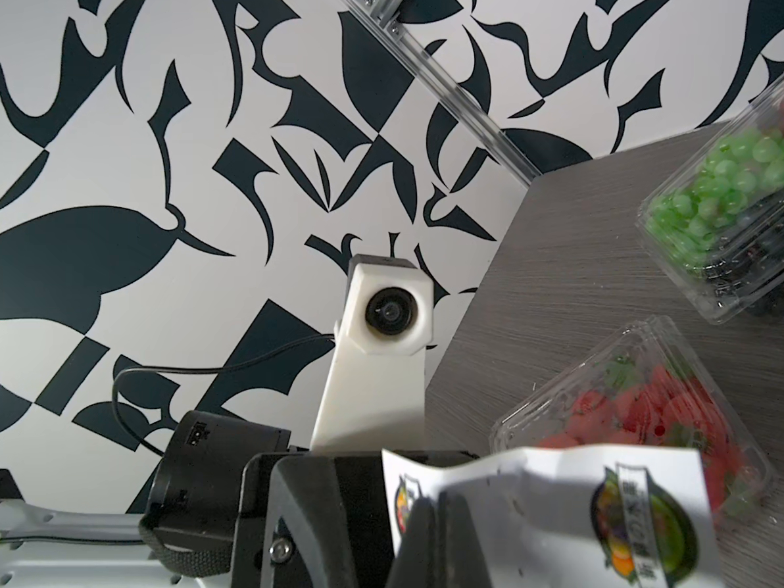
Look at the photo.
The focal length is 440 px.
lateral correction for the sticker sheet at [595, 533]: right
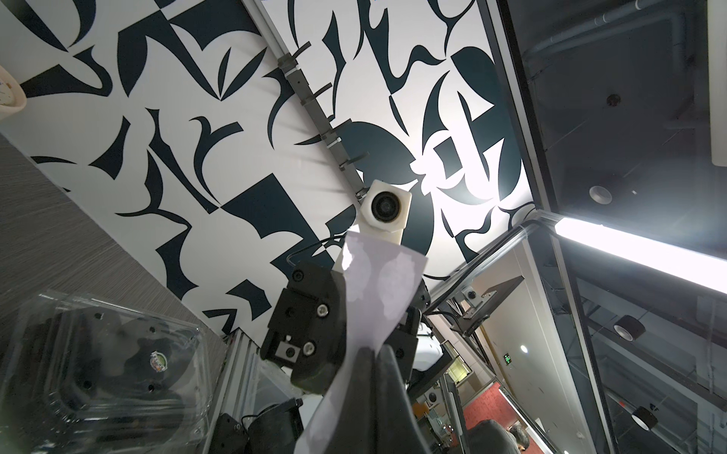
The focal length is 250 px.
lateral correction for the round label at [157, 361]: left
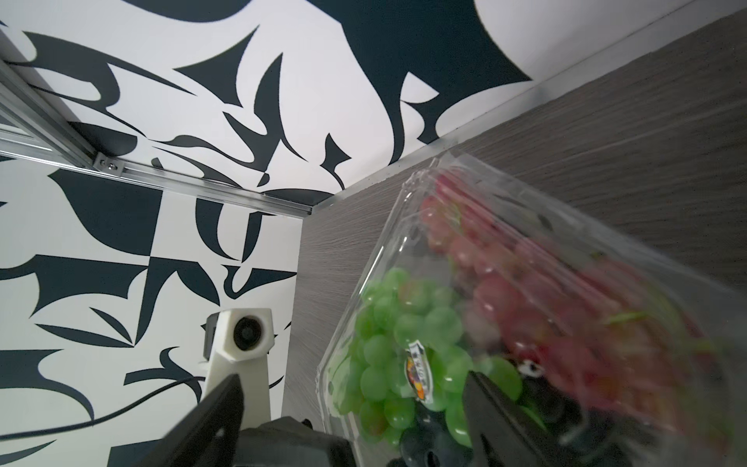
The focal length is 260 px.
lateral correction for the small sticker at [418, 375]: right
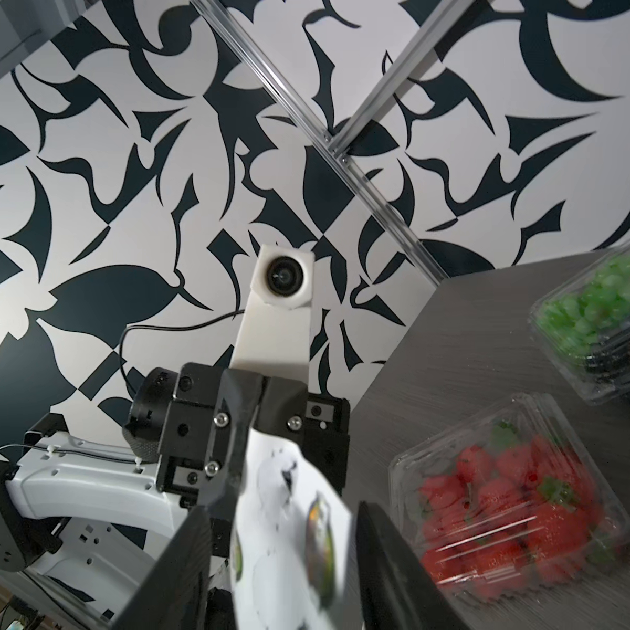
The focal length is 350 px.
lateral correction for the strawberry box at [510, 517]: right
